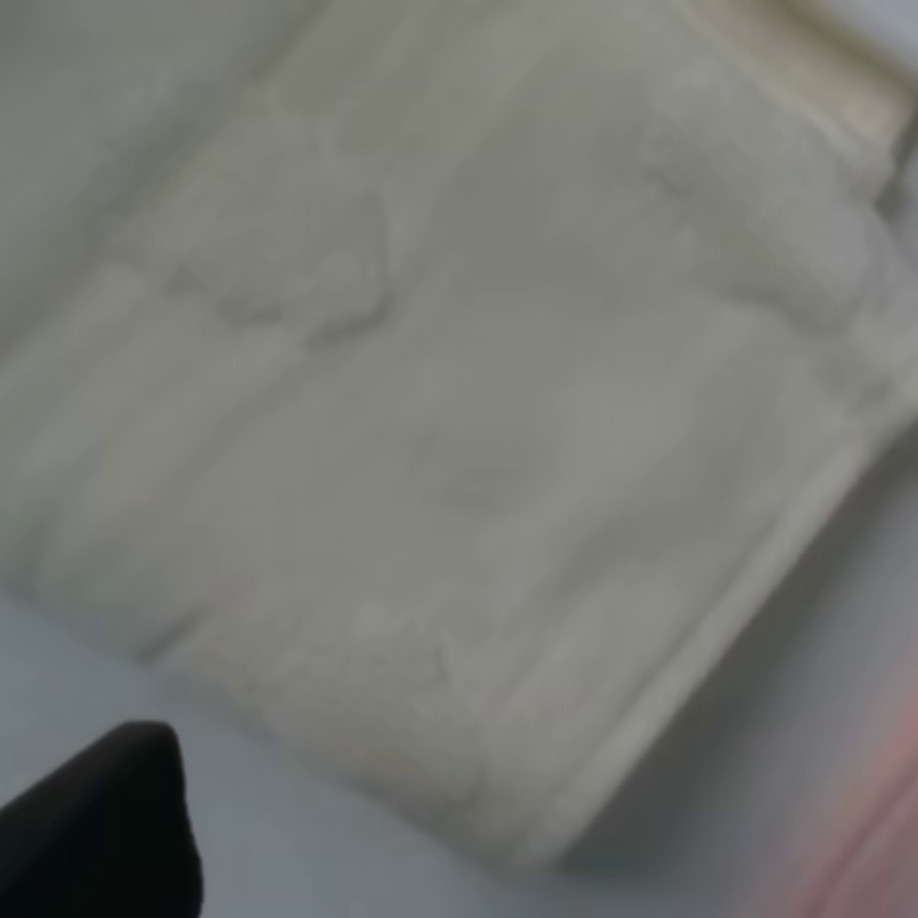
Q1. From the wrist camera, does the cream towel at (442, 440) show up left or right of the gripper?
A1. Left

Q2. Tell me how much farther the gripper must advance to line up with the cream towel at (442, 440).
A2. 6.3cm

